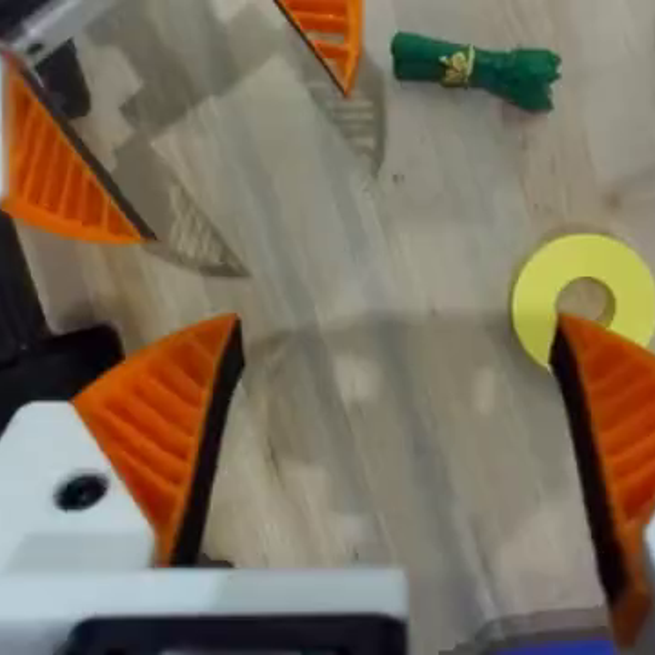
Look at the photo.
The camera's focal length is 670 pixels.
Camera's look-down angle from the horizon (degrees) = 84
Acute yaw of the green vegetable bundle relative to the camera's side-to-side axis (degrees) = 4
